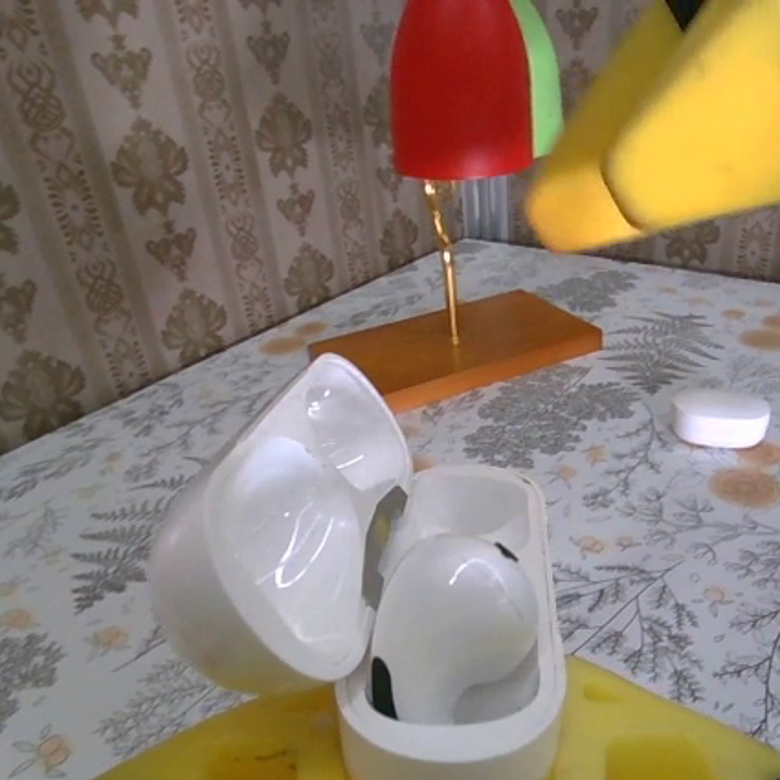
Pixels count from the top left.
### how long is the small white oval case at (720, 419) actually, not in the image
Roughly 5.6 centimetres at its longest.

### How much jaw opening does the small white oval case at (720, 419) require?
Around 3.8 centimetres across.

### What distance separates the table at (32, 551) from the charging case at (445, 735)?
It's about 42.7 centimetres.

